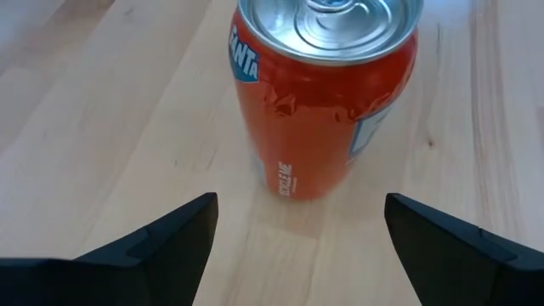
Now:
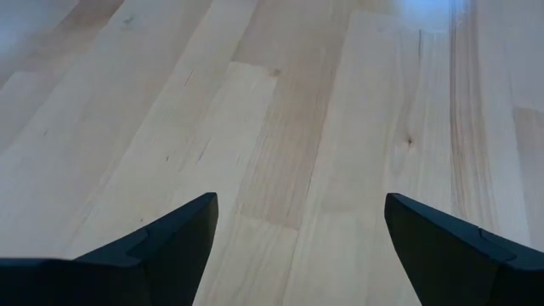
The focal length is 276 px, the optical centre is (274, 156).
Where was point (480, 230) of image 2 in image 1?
on the gripper
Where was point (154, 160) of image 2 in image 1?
[162, 164]
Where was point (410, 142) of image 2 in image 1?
[431, 145]
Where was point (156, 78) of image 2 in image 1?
[161, 75]
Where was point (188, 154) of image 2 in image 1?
[198, 157]
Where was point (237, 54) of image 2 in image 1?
hidden
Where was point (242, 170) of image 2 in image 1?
[257, 175]
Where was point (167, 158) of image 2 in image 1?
[176, 162]
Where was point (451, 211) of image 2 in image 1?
[475, 217]
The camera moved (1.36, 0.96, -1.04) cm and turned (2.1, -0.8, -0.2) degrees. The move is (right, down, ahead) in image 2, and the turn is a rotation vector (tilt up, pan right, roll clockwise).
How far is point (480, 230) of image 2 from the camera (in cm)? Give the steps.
Same point in image 1: it moves with the camera, so can't triangulate
Depth ≈ 7.3 cm
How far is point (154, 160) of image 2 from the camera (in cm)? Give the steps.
Same point in image 1: (162, 164)
Lens distortion: small
Without the rotation = (162, 164) rotated by (-2.1, 0.8, 0.2) degrees = (166, 174)
Disparity in y = 174 − 160 = 14 px
Pixels from centre = 174 − 156 = 18 px
Depth = (focal length × move down − pixels from centre × move ahead) / disparity = (276 × 0.96 − 18 × (-1.04)) / 14 = (264.96 − (-18.72)) / 14 = 283.68 / 14 = 20.3 cm
